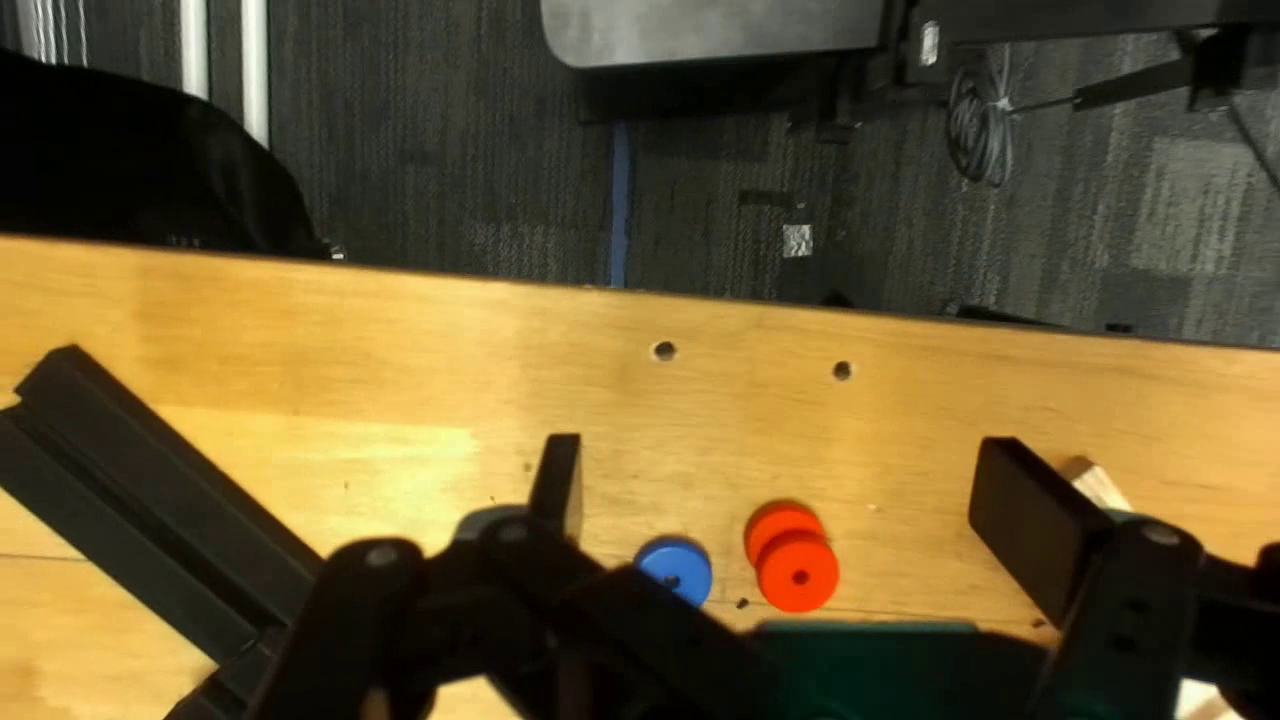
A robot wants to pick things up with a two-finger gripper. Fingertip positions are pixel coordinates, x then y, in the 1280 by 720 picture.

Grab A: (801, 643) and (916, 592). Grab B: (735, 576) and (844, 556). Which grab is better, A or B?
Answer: B

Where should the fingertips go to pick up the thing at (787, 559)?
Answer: [[730, 575], [847, 523]]

